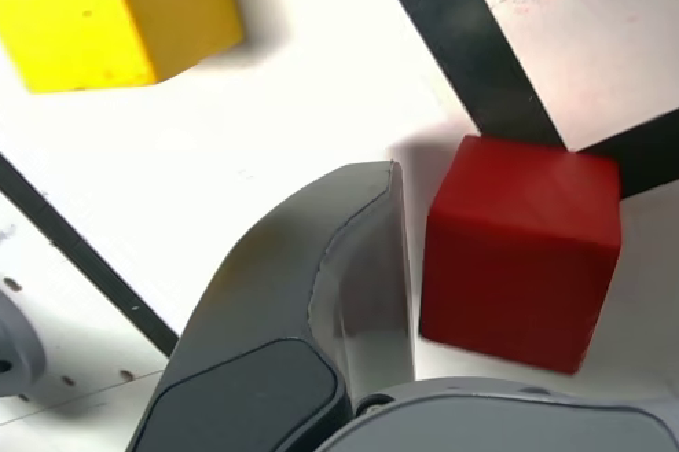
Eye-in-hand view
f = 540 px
At full length, the red cube located at (x=520, y=249) measures close to 5.4 cm.
The estimated width of the red cube located at (x=520, y=249) is 3.8 cm.
The range from the camera to the red cube located at (x=520, y=249) is 10.7 cm.
